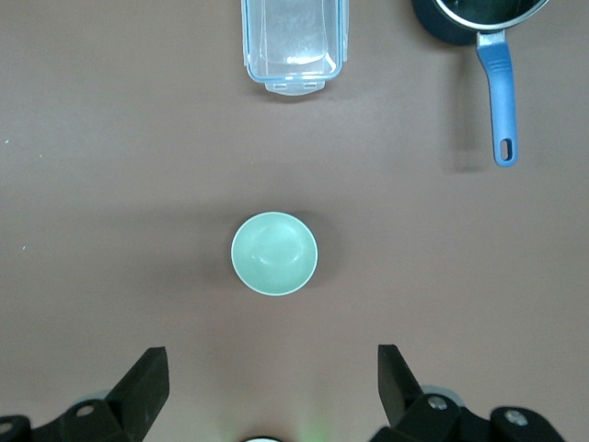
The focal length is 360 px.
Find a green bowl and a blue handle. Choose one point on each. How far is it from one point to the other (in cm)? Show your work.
Green bowl: at (274, 246), depth ~ 59.9 cm
Blue handle: at (493, 55), depth ~ 44.7 cm
Difference in the image plane ~ 38.1 cm
Depth difference = 59.9 - 44.7 = 15.2 cm
Total distance = sqrt(difference in the image plane**2 + depth difference**2) = sqrt(38.1**2 + 15.2**2) = 41.0 cm
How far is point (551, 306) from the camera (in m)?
0.594
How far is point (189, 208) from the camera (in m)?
0.596
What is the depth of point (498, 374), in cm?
61.9
